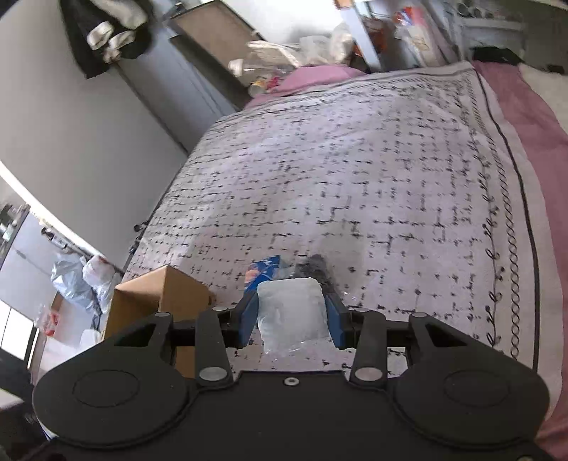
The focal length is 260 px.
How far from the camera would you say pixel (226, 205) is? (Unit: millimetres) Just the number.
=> 475
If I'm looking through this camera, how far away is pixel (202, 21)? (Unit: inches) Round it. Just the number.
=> 28
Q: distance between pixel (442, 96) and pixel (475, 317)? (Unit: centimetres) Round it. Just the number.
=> 39
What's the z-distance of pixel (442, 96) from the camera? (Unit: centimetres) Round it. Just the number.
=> 38
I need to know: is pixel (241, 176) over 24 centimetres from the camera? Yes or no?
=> yes
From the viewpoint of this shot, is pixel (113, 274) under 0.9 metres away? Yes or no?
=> no
